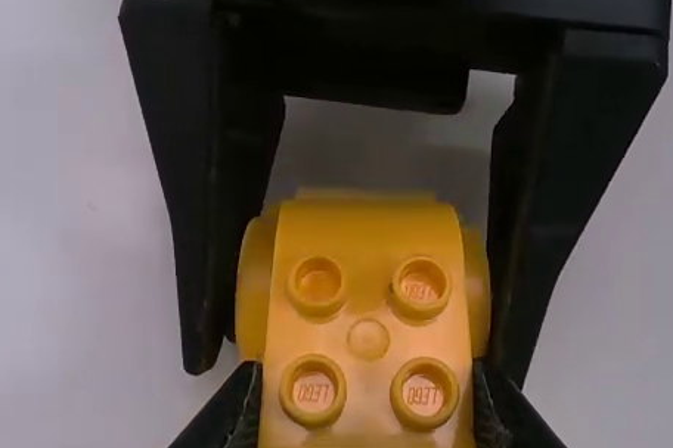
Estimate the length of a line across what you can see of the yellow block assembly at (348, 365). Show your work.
Physical span ~ 3.1 cm
Edges: (263, 365), (471, 365)
Span in the image = 471 - 263 = 208 px
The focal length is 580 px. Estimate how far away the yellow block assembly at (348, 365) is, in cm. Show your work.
Distance from the camera = focal length * physical span / span in the image = 580 * 3.1 / 208 = 8.6 cm
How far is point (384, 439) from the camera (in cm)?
8.2
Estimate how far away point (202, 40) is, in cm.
10.7
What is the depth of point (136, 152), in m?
0.174
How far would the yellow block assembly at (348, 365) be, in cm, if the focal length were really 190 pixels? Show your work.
Distance from the camera = focal length * physical span / span in the image = 190 * 3.1 / 208 = 2.8 cm
